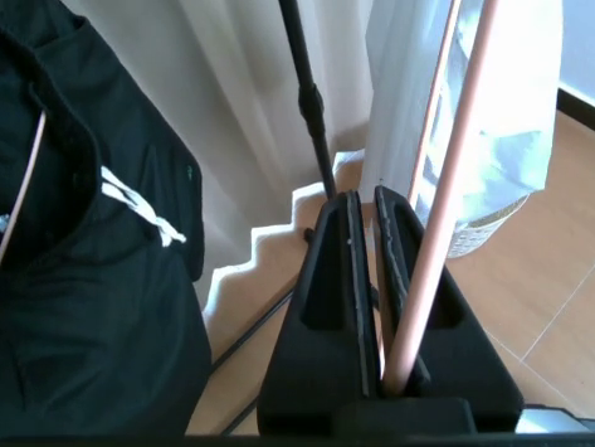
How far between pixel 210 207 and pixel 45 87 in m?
0.649

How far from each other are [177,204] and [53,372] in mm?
301

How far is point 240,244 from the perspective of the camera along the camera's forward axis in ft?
4.179

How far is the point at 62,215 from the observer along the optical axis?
0.395 metres

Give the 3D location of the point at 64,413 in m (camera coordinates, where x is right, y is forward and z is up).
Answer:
(-0.198, 0.371, -0.163)

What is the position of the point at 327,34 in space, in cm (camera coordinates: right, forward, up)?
(6.9, 93.6, 43.1)

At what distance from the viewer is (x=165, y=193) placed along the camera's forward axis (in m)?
0.581

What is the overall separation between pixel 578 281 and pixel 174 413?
1179 mm

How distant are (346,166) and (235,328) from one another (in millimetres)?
665

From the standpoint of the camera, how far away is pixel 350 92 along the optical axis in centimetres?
116.0

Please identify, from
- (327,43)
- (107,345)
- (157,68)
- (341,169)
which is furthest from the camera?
(341,169)

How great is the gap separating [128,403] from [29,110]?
0.980 ft

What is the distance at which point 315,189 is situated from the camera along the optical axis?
1435 millimetres

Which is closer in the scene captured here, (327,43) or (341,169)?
(327,43)

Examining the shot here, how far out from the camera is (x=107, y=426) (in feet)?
1.335

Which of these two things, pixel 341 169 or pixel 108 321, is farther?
pixel 341 169

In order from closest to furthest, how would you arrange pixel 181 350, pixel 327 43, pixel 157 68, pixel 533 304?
pixel 181 350
pixel 157 68
pixel 327 43
pixel 533 304

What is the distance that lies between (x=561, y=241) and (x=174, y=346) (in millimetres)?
1217

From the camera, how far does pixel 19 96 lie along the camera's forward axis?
38.8cm

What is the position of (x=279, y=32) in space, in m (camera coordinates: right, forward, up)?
(-0.035, 0.833, 0.385)

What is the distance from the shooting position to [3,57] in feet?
1.236

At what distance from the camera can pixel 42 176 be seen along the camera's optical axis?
0.392 metres

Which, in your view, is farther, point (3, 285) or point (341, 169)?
point (341, 169)
